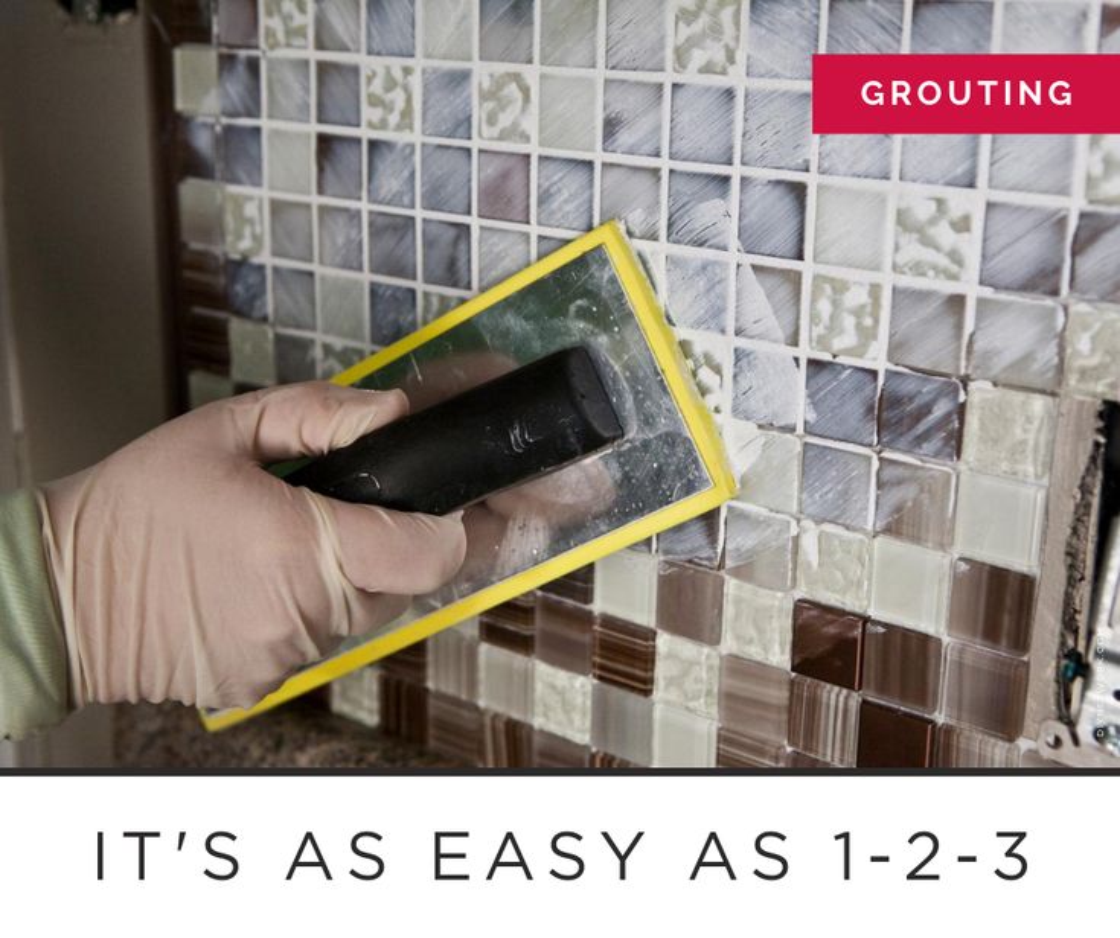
1. Please work out how wide the black rubber handle at x=474, y=440 is. (in cm)
Around 3.4 centimeters, I'd say.
2. Please work out how wide the white latex glove at x=230, y=553 is. (in cm)
Around 9.7 centimeters, I'd say.
3. Please work out how wide the yellow edge of float at x=576, y=555 is. (in cm)
Around 10.5 centimeters, I'd say.
4. Please work out how wide the square tile at x=1009, y=433 is. (in cm)
Around 2.9 centimeters, I'd say.
5. How long is the yellow edge of float at x=576, y=555 from one end to the other, in cm?
close to 20.5 centimeters
6. Say the depth of the square tile at x=1009, y=433. (in cm)
Roughly 59.0 centimeters.
7. The yellow edge of float at x=576, y=555 from the brown tile at x=992, y=606, distance, in cm?
Roughly 14.5 centimeters.
